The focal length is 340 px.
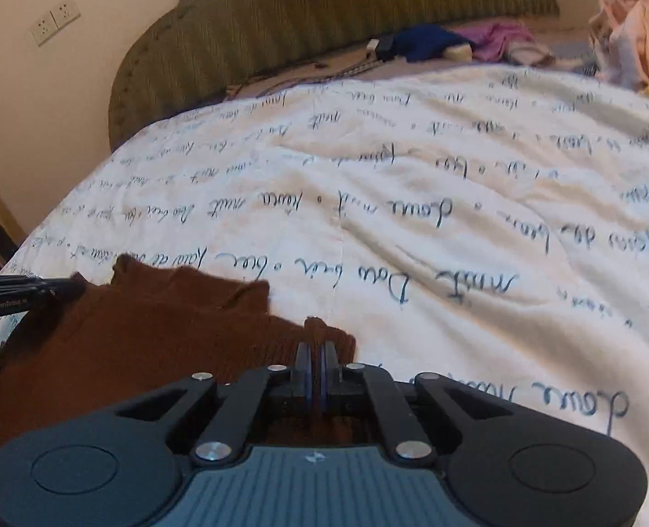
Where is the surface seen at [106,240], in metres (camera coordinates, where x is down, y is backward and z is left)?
(-0.029, -0.347, 0.261)

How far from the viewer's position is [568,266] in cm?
15.8

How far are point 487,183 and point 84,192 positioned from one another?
1.947 feet

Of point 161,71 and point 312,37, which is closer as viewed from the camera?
point 161,71

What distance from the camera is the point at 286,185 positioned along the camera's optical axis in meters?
0.286

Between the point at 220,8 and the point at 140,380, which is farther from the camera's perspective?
the point at 220,8

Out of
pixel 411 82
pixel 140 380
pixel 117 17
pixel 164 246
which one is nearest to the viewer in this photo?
pixel 140 380

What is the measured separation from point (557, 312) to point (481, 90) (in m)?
0.292

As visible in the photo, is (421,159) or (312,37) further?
(312,37)

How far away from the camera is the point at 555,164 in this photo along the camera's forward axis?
0.215m

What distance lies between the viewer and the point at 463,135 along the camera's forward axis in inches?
10.62

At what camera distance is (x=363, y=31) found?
0.943 metres

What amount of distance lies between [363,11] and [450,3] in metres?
0.397

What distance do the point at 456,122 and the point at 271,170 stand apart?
18.3 centimetres

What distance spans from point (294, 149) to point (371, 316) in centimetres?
21.4

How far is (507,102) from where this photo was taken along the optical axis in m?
0.288

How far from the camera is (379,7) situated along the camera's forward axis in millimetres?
904

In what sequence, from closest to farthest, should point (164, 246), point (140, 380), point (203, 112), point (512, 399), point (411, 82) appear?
point (512, 399) → point (140, 380) → point (164, 246) → point (411, 82) → point (203, 112)

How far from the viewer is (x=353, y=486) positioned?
0.153 feet

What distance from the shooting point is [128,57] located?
2.410 ft

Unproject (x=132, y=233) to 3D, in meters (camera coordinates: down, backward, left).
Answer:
(-0.034, -0.333, 0.212)

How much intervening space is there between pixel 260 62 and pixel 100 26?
0.534 metres

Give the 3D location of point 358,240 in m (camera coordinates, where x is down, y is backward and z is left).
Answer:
(-0.015, -0.224, -0.022)
